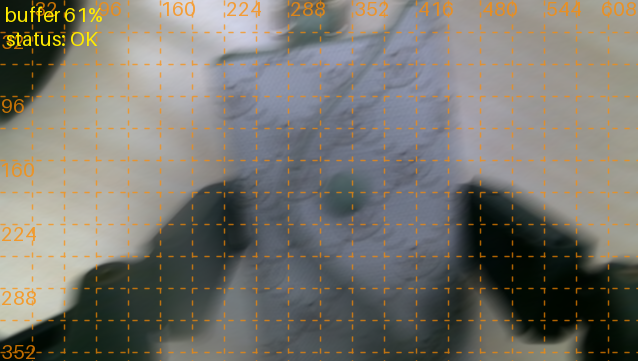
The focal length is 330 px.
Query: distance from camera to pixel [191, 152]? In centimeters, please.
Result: 10.8 centimeters
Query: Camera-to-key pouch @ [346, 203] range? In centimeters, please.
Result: 8.0 centimeters
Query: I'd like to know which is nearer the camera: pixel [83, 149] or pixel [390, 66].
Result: pixel [390, 66]
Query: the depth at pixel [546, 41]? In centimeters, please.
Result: 10.2 centimeters
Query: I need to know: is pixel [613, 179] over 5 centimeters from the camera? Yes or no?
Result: yes
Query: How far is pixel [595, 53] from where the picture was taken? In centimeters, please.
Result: 10.2 centimeters
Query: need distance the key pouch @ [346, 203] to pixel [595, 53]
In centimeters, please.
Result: 9.5 centimeters
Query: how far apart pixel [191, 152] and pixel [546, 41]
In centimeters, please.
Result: 11.9 centimeters
